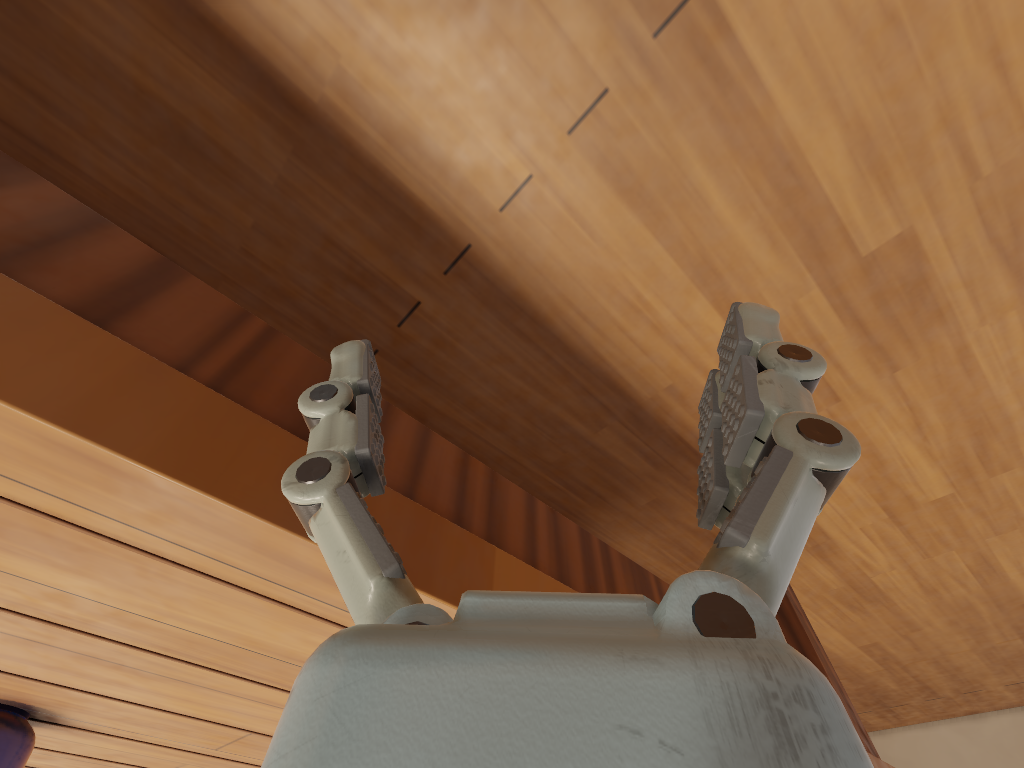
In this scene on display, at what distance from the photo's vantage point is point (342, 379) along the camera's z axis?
0.406 ft

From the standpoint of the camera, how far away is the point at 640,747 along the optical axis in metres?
0.042

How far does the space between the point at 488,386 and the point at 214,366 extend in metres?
0.784

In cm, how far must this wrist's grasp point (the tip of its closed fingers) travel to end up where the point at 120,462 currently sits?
21.0

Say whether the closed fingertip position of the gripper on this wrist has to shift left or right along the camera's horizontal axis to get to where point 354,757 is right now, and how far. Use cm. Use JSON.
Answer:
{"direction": "left", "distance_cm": 2.7}

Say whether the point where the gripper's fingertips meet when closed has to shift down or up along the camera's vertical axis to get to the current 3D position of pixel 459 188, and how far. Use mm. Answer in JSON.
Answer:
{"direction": "up", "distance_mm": 367}

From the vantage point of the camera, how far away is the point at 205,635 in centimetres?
31.3

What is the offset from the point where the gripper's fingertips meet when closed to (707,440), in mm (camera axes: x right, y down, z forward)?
(53, 27, -13)

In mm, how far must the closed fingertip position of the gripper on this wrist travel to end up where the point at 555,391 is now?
927

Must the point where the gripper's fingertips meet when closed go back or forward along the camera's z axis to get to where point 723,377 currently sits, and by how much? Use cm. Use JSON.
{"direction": "back", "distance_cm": 2.5}

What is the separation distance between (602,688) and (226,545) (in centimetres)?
26.5

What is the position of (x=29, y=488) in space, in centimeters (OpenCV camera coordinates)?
(-24.9, 5.4, 21.0)

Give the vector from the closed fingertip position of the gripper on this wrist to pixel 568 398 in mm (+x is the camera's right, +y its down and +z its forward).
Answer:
(139, 47, 933)

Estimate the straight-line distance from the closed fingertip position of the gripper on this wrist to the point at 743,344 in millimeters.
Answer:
63

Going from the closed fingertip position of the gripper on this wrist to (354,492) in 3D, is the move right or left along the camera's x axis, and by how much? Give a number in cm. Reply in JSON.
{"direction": "left", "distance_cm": 4.5}

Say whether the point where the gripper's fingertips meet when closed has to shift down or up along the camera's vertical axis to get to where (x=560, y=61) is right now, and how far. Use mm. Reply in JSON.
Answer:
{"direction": "up", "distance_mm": 517}

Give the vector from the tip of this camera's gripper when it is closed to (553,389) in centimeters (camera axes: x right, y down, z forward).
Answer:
(9.8, 2.3, 91.7)

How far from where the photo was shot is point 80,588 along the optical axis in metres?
0.274

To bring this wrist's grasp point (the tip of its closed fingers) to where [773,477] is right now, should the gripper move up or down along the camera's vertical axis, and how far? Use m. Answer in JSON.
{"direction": "down", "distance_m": 0.026}

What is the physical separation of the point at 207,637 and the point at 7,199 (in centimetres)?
33.2
